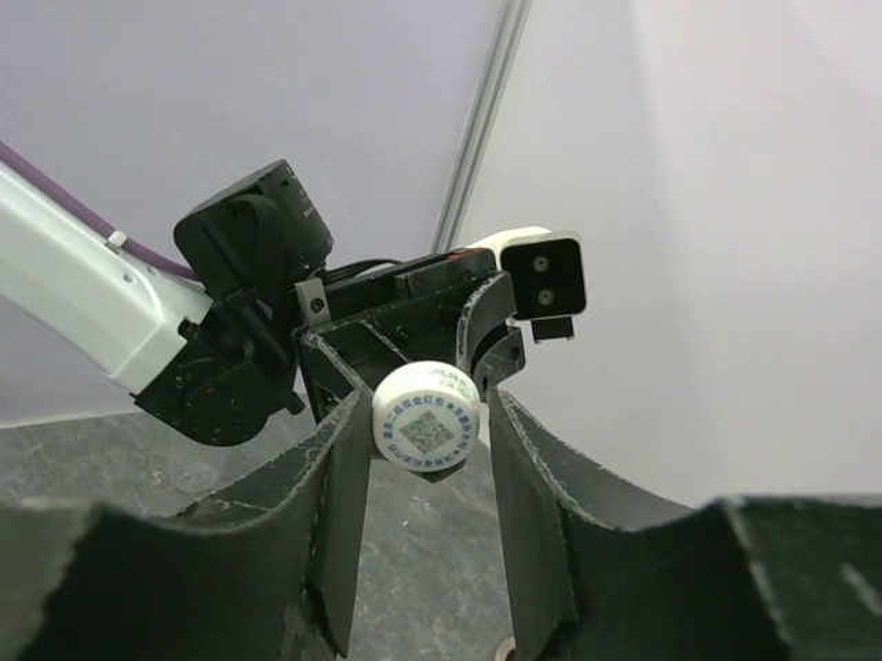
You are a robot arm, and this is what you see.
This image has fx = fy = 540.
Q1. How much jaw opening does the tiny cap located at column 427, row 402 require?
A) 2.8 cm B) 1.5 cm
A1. A) 2.8 cm

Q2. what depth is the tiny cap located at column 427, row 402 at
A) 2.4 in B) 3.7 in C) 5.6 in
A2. C) 5.6 in

